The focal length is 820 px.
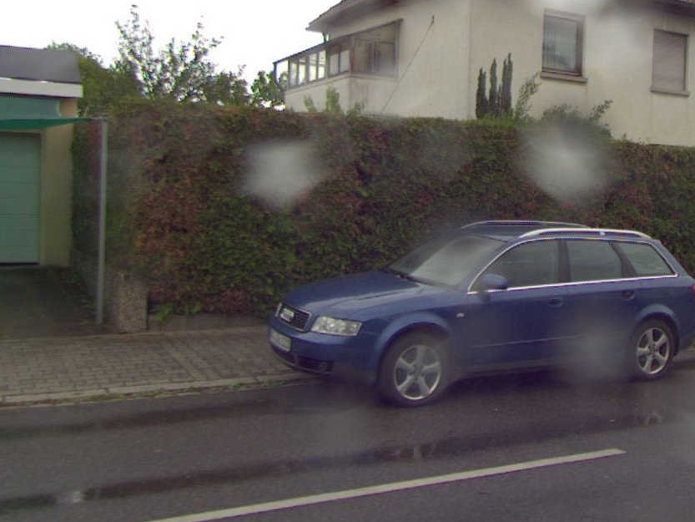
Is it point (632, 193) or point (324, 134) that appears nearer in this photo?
point (324, 134)

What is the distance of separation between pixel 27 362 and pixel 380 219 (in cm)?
442

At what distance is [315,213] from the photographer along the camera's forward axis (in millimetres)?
10042

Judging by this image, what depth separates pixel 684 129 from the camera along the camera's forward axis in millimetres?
20792

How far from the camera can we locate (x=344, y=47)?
20.3m

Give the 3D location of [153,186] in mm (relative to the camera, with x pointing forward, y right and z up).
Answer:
(9240, -2083, 791)

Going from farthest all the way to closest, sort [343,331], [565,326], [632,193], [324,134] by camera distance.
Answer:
[632,193], [324,134], [565,326], [343,331]

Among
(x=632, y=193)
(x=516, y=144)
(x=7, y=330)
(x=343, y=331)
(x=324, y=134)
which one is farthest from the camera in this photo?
(x=632, y=193)

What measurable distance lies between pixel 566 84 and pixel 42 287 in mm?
12585

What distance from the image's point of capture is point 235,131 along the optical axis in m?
9.40

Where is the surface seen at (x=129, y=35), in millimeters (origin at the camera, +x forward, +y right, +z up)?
(17470, -4464, 4495)

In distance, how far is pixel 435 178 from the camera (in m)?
10.7

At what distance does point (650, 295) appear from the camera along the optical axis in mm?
7834

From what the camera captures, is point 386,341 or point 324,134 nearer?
point 386,341

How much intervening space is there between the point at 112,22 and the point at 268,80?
13.0 m

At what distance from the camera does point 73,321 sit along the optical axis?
973 cm

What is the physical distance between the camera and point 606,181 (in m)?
12.1

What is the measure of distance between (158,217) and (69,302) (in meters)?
2.21

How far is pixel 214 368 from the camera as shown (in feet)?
26.4

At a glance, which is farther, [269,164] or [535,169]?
[535,169]

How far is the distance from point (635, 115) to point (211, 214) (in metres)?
14.0

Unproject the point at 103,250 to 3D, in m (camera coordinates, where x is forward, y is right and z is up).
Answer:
(10.98, -3.09, 0.13)

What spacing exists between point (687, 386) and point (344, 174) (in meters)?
4.68
